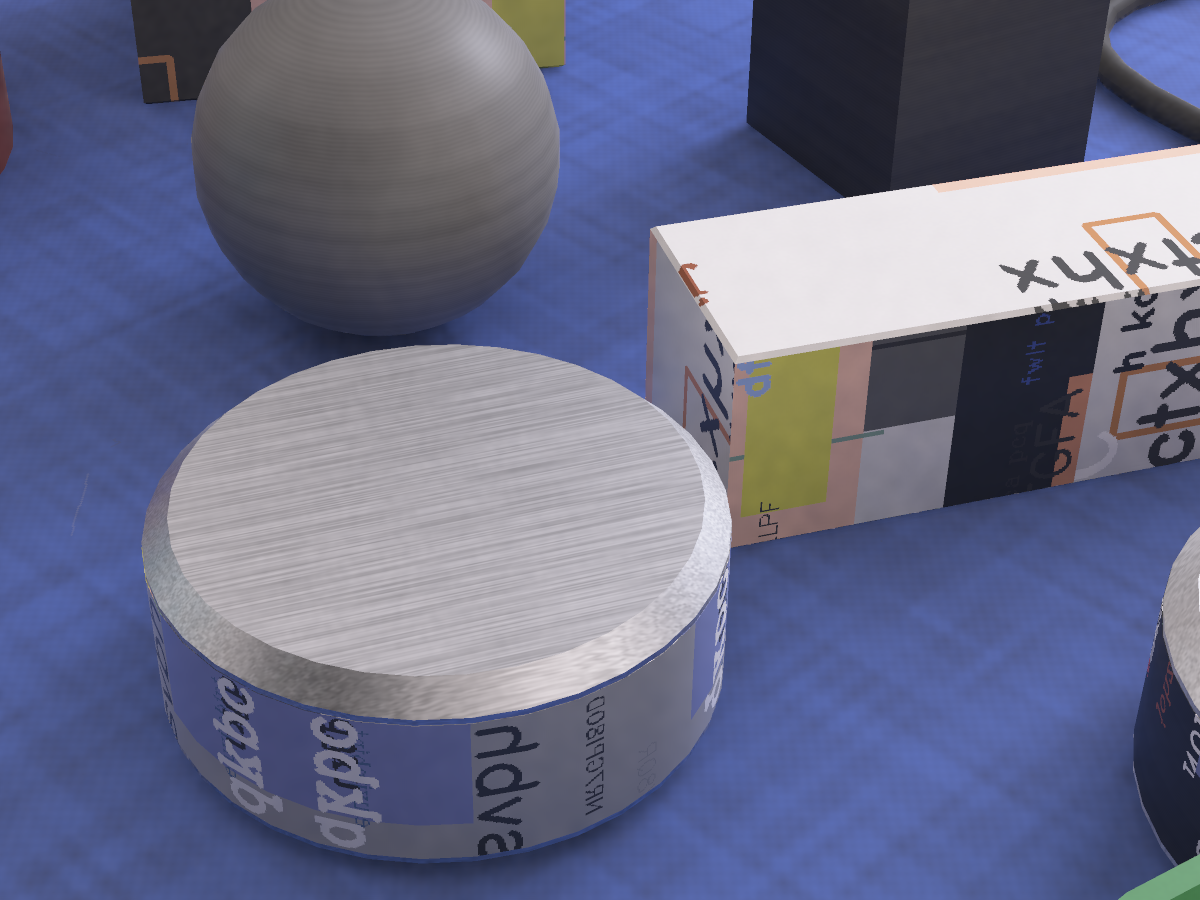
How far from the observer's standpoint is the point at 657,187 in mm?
453

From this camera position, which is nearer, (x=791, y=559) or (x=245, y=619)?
(x=245, y=619)

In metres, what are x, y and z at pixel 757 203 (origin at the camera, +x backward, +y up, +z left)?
(-0.448, 0.051, -0.033)

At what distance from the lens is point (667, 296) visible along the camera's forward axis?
1.193ft

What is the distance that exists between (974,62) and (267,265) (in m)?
0.148

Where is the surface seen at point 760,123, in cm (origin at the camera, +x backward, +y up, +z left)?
(-47.0, 7.1, -3.5)

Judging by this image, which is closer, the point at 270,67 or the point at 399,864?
the point at 399,864

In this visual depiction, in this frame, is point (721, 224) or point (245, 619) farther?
point (721, 224)

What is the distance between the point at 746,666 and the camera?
33.5 centimetres

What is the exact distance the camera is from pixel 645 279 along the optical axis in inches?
16.70

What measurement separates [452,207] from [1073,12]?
0.144 m

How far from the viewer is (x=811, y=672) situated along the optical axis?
334mm

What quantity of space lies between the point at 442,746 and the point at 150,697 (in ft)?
0.214

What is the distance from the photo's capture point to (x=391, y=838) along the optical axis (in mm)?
294

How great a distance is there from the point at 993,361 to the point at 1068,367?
15mm

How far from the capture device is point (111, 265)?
1.399 feet

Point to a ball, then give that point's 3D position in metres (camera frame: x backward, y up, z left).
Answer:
[375,158], at (-0.363, 0.049, 0.038)

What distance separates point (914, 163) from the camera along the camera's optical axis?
1.422ft
